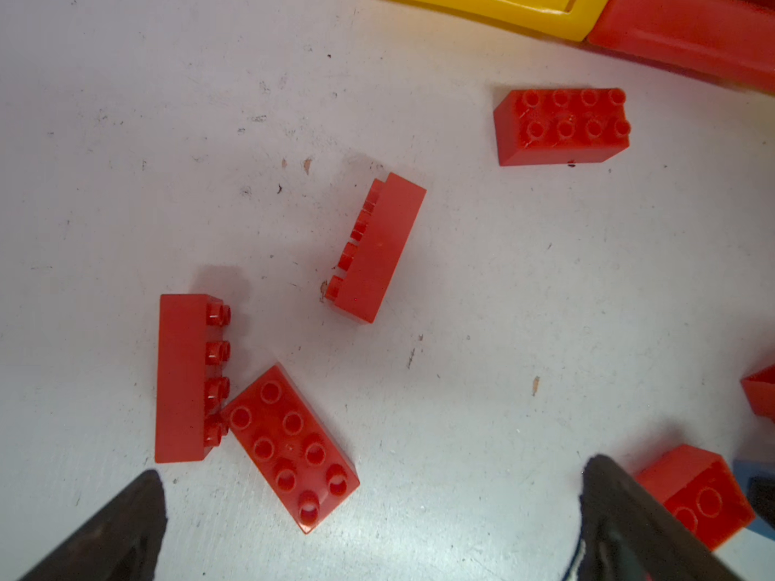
Input: Which side of the red lego at (556, 127) is the red container at (764, 38) on in the image, left or right?
[A] right
[B] left
Output: A
Input: Which vertical direction in the image should the gripper move in to avoid contact with the red container at (764, 38)?
[A] down
[B] up
Output: A
Input: Taking the red lego at (556, 127) as the starting point, is the red container at (764, 38) up or down in the frame?
[A] up
[B] down
Output: A
Input: Is the gripper's fingertip position past the red container at (764, 38) after moving 3 inches forward?
[A] No
[B] Yes
Output: A
